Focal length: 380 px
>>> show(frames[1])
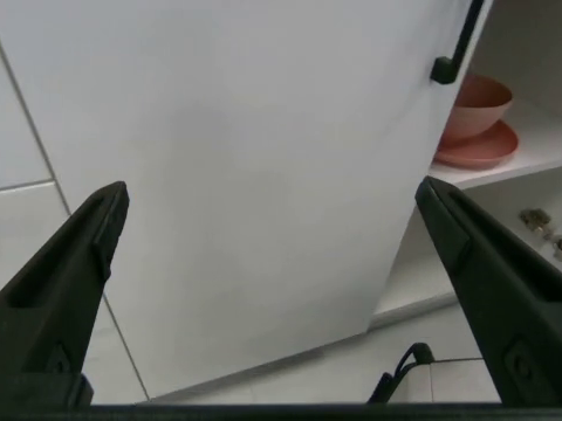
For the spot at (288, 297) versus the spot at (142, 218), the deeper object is the spot at (288, 297).
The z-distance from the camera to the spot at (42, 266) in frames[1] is 84 mm.
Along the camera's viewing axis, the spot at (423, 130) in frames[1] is 411 mm out.
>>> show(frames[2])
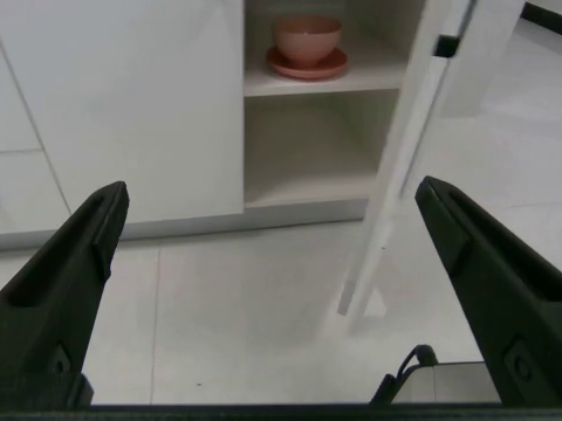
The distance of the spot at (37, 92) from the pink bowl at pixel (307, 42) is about 504 mm.
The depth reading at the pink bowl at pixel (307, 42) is 750 mm.
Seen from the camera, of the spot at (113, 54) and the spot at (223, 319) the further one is the spot at (223, 319).
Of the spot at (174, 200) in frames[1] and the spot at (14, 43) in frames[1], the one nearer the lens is the spot at (14, 43) in frames[1].
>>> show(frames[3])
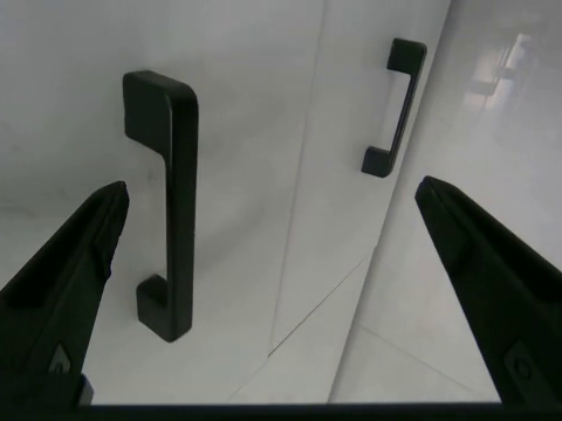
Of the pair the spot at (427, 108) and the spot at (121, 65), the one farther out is the spot at (427, 108).
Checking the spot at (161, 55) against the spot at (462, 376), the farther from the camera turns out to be the spot at (462, 376).
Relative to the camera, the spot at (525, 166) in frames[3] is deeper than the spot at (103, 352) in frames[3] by 278 mm.
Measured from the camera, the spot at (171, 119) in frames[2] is 713 mm away.
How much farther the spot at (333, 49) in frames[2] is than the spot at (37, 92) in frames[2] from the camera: 174 mm.
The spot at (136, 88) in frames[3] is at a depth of 108 mm.
